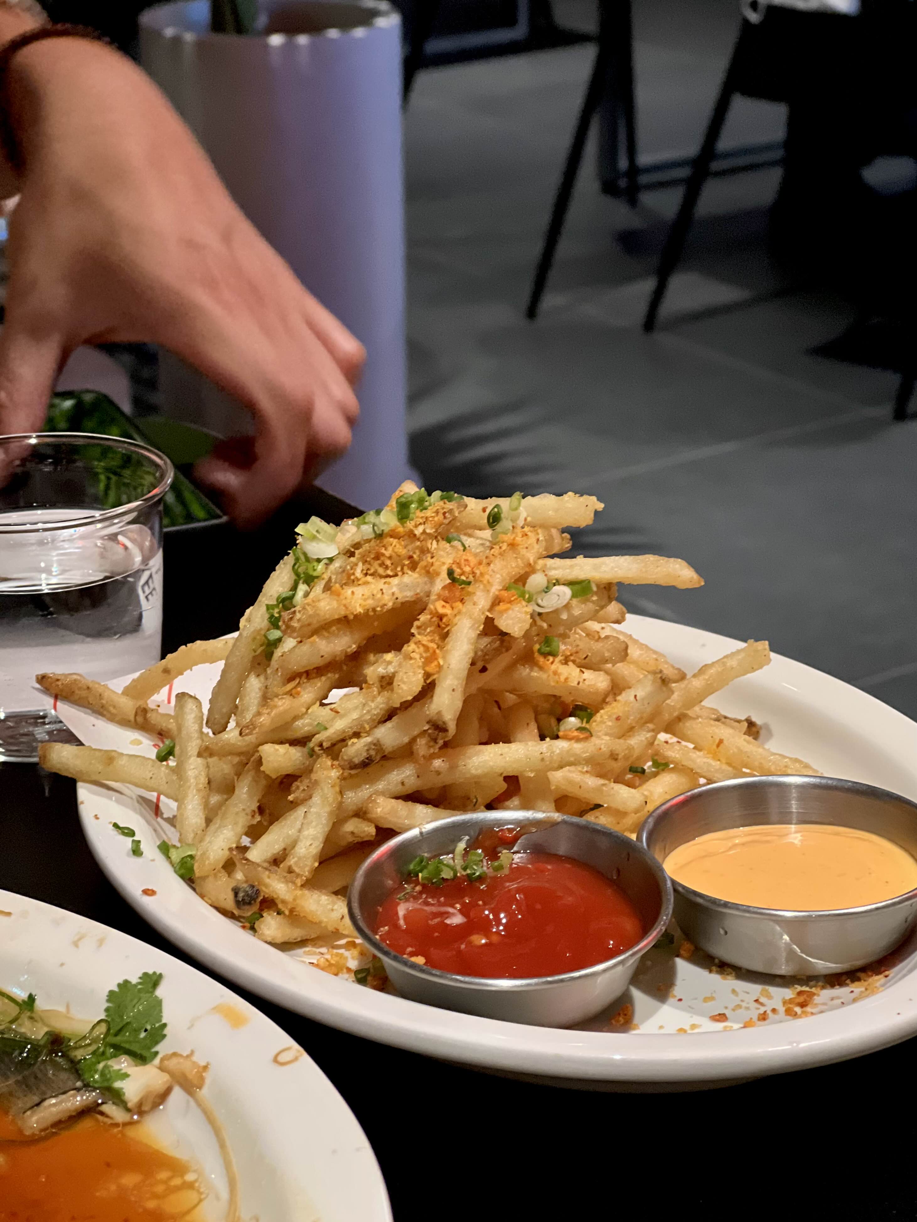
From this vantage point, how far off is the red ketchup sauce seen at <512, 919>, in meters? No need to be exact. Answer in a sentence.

The z-distance from the camera to the red ketchup sauce seen at <512, 919> is 0.44 meters.

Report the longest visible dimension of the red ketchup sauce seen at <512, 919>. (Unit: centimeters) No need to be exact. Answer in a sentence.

Physically, the red ketchup sauce seen at <512, 919> is about 5 centimeters in length.

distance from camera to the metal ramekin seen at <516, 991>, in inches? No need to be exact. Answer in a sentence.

Relative to the camera, the metal ramekin seen at <516, 991> sits at a depth of 16 inches.

